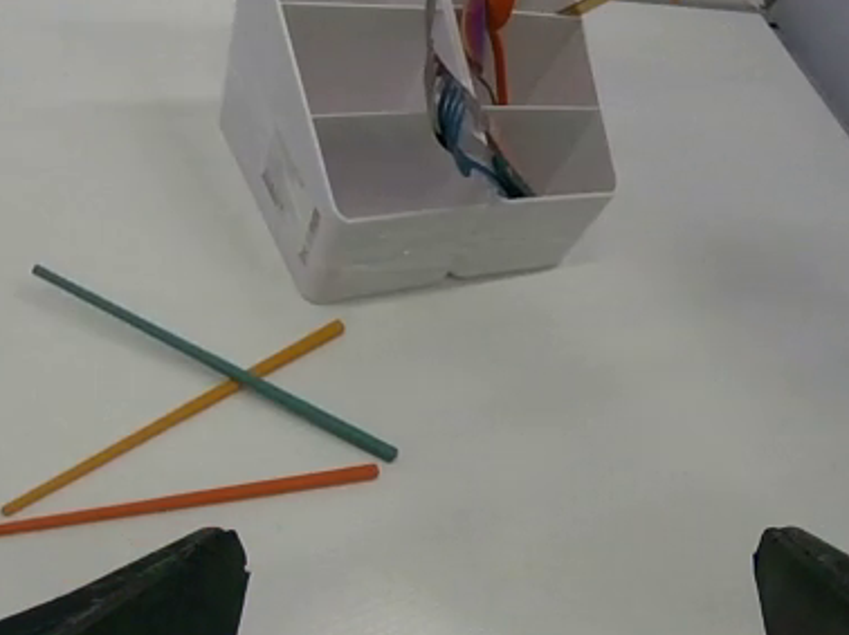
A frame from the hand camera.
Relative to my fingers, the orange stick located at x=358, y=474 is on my left.
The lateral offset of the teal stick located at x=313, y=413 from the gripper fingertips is 10.2 centimeters to the left.
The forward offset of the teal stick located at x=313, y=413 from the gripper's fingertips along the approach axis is 20.6 centimeters.
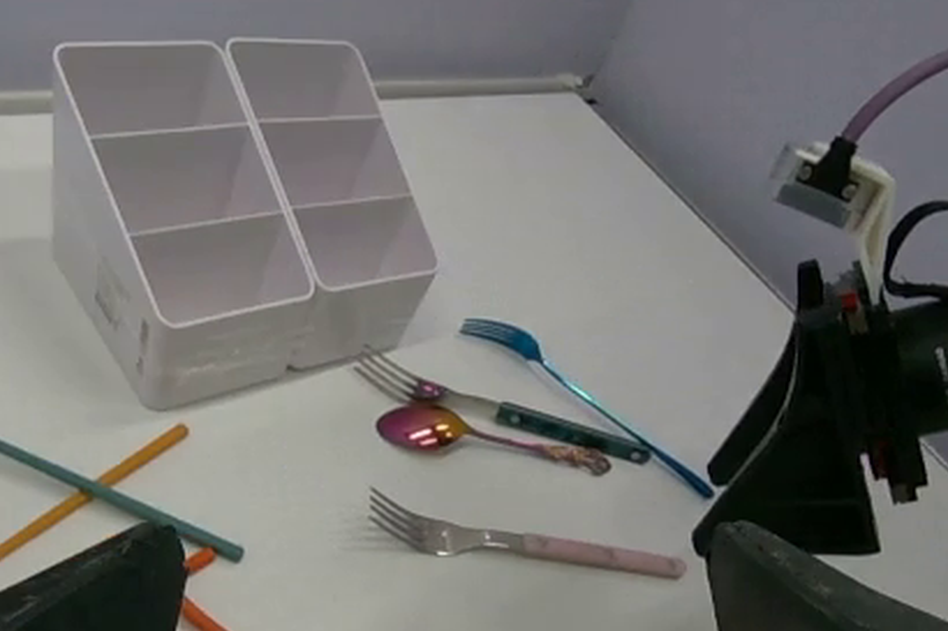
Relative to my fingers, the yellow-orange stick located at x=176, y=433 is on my left.
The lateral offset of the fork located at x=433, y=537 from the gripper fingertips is 1.9 centimeters to the left.
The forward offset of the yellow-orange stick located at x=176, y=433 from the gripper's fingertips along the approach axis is 23.2 centimeters.
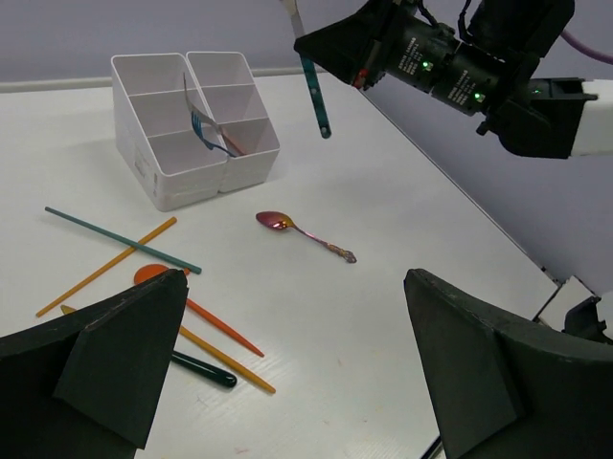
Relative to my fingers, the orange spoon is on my left.
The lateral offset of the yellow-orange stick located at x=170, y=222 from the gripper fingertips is 17.2 centimeters to the left.
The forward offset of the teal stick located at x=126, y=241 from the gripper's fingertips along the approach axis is 19.1 centimeters.
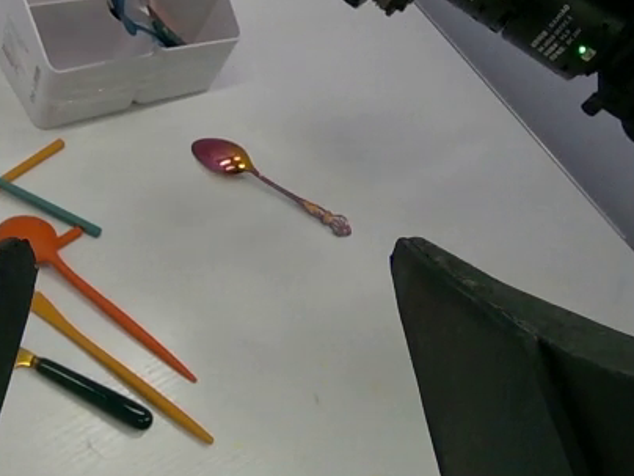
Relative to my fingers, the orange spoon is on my left.
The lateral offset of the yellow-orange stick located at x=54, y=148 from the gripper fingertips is 13.5 centimeters to the left.
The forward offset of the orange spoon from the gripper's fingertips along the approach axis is 15.0 centimeters.
